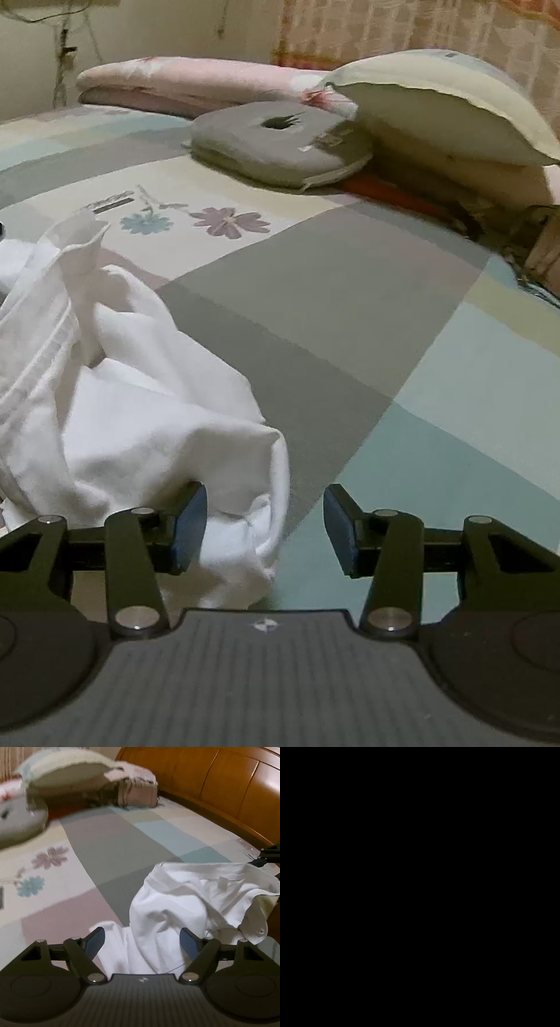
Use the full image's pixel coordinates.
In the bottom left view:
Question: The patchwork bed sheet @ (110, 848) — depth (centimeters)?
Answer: The camera is 42.7 cm from the patchwork bed sheet @ (110, 848).

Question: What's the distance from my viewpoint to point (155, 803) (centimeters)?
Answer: Close to 75.1 cm.

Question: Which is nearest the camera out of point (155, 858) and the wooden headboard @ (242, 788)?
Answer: I'd say point (155, 858).

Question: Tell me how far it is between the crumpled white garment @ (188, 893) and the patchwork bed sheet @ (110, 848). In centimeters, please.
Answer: They're about 31.8 cm apart.

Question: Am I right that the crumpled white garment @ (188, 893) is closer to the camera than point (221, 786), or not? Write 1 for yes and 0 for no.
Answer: 1

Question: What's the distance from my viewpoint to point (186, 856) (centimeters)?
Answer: The camera is 44.6 cm from point (186, 856).

